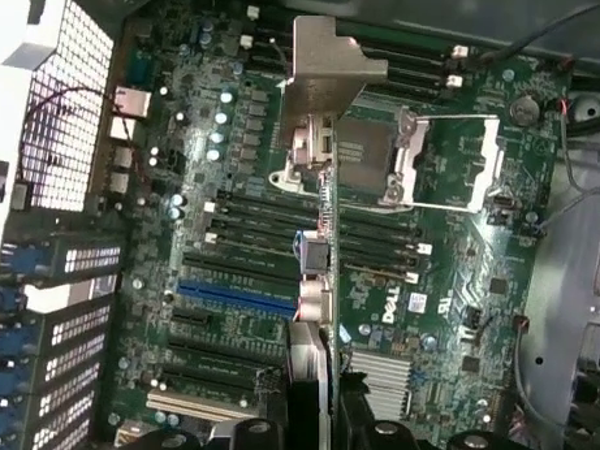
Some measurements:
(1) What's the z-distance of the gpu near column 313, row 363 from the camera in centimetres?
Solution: 14.8 centimeters
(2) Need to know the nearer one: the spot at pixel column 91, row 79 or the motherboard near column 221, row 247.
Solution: The spot at pixel column 91, row 79
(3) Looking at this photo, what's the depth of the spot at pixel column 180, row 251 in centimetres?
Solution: 36.5 centimeters
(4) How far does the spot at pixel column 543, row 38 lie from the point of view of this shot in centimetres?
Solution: 34.3 centimeters
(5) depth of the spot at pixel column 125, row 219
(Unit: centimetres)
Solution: 36.4 centimeters
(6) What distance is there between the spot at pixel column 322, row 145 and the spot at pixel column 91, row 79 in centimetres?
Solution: 21.2 centimeters
